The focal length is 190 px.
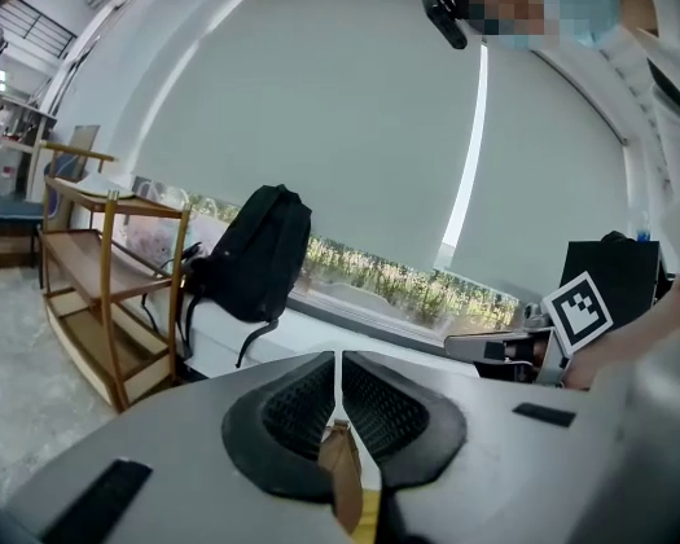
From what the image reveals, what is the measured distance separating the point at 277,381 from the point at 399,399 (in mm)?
50

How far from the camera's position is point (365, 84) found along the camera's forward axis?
0.642m

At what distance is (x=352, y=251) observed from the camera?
78.7cm

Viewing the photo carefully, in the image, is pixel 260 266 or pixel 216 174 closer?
pixel 260 266

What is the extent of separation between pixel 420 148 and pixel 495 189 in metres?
0.385

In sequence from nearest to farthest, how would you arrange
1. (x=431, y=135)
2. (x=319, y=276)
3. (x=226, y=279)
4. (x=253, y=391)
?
(x=253, y=391) < (x=226, y=279) < (x=431, y=135) < (x=319, y=276)

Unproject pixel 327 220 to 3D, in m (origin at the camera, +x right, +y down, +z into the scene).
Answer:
(-0.051, -0.200, 0.743)

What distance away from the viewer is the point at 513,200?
68.1cm

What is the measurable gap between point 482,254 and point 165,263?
1.290 metres

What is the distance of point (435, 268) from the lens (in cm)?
77.3

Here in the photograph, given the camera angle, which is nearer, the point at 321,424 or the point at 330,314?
the point at 321,424

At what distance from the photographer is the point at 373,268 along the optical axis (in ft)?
3.534

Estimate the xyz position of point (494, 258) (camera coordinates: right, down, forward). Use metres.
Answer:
(0.671, -0.049, 0.721)

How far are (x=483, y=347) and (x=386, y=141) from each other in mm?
794

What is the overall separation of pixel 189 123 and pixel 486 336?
1338mm

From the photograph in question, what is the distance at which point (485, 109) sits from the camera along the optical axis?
62.4 centimetres

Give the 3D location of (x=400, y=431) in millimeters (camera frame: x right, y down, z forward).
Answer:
(25, 67, 68)

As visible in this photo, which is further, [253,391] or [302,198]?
[302,198]

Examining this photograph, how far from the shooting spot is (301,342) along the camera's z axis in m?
0.638

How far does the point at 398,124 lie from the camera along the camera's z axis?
0.670 metres

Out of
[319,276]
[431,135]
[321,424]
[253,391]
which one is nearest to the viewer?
[253,391]

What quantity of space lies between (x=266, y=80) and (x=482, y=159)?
107.3cm

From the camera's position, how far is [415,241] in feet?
2.439
